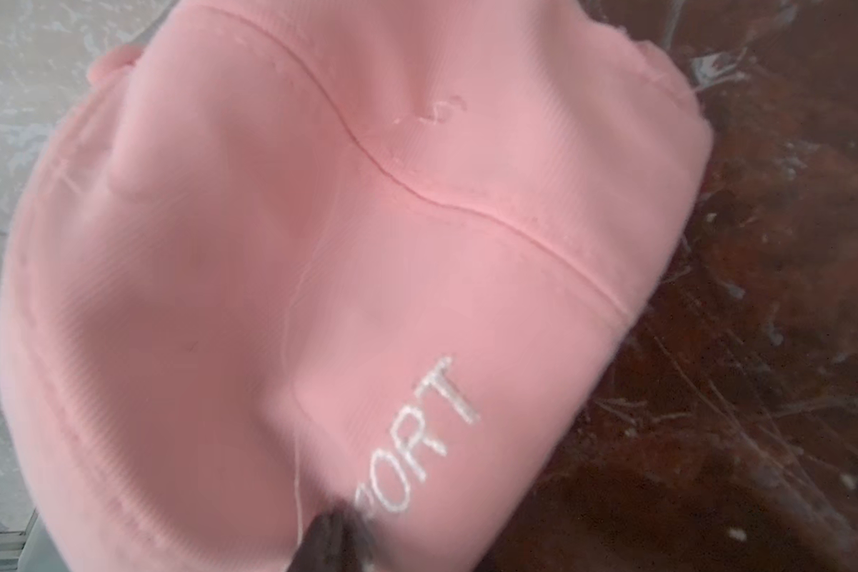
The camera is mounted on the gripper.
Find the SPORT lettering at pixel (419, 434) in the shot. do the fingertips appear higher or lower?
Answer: lower
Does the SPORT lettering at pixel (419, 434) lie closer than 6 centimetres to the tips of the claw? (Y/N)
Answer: Y
